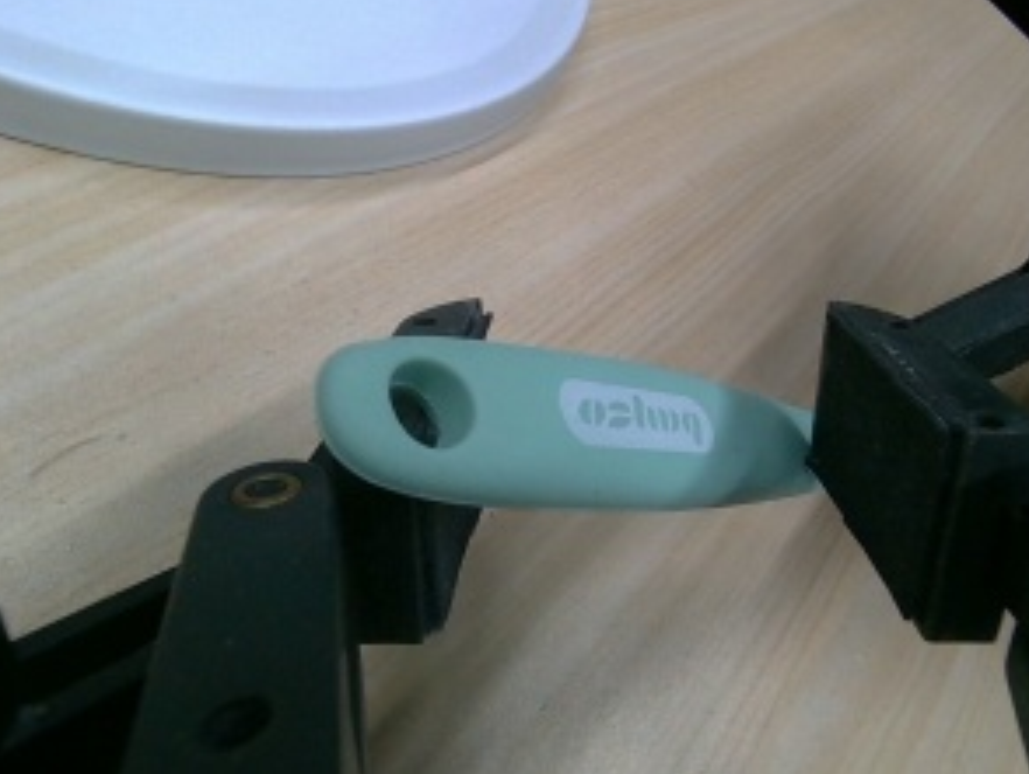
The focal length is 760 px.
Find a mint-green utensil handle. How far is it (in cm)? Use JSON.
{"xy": [565, 422], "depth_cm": 8.0}
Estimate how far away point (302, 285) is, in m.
0.135
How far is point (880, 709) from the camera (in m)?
0.148
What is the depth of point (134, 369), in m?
0.115
